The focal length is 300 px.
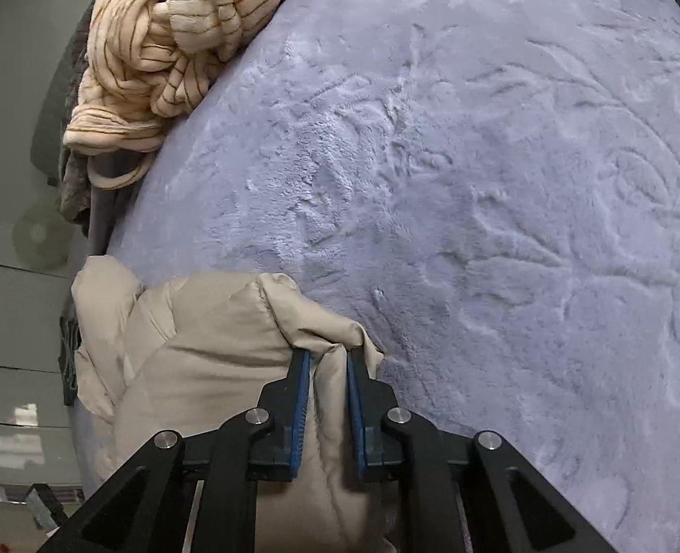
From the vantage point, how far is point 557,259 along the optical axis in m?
0.066

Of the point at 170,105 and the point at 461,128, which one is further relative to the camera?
the point at 170,105

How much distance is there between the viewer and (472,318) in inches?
3.17

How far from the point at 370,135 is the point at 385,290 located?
0.197 ft

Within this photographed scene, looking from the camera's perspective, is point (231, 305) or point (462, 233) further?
point (231, 305)

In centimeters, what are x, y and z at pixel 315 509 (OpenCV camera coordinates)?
(-0.8, 8.2, 8.2)

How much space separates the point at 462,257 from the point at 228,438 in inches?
3.24

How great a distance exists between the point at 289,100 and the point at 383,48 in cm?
6.2

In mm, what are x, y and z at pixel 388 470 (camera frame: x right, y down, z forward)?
(13, 48, 63)

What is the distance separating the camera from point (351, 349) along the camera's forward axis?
10.3 cm

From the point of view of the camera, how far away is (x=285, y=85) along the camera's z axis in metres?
0.155

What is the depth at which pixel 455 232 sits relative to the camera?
87mm

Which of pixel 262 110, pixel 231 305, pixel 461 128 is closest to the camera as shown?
pixel 461 128

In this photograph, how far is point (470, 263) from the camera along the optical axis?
0.272 ft

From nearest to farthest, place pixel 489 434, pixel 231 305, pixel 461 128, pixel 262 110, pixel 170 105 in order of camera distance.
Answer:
1. pixel 489 434
2. pixel 461 128
3. pixel 231 305
4. pixel 262 110
5. pixel 170 105

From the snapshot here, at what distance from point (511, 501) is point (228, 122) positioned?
0.252 metres

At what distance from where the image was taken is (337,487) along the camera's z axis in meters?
0.084

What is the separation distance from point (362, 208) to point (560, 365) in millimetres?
84

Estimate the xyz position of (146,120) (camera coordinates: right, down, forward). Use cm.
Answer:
(-24.7, -20.5, 29.0)

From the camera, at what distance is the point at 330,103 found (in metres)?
0.126

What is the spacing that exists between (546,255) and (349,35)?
0.496 feet

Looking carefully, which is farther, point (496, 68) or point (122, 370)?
point (122, 370)

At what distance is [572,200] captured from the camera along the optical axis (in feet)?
0.208
